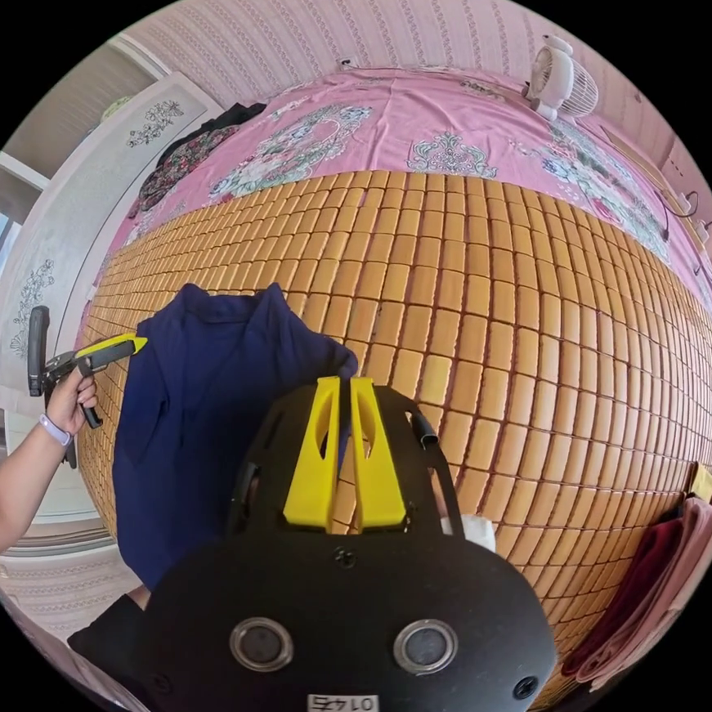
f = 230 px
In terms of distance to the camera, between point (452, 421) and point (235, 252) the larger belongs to point (235, 252).
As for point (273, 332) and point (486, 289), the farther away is point (273, 332).
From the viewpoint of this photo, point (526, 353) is 6.1 in away.
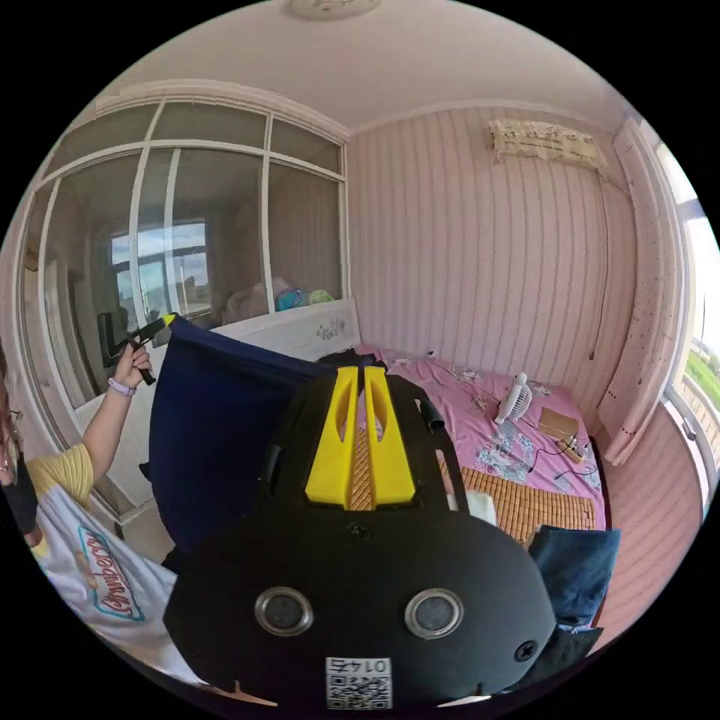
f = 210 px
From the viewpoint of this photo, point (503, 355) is 61.3 in away.
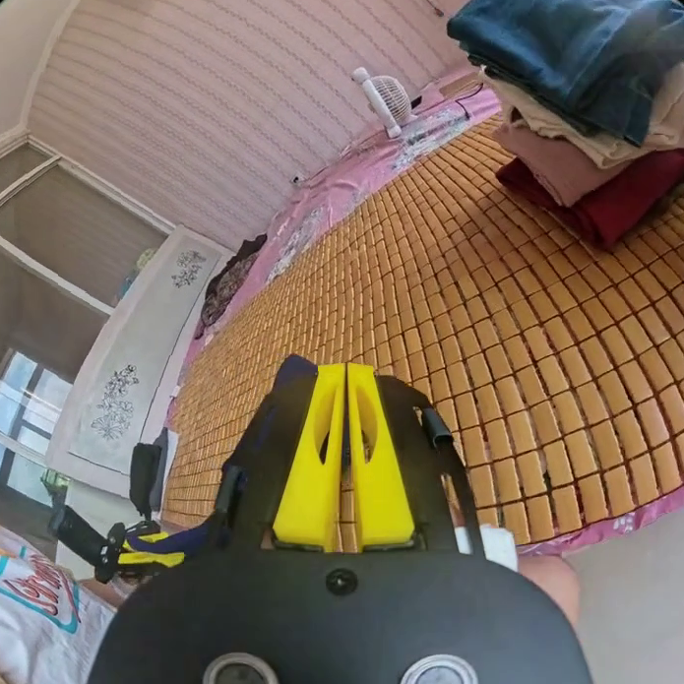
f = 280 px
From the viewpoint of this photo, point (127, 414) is 42.7 in away.
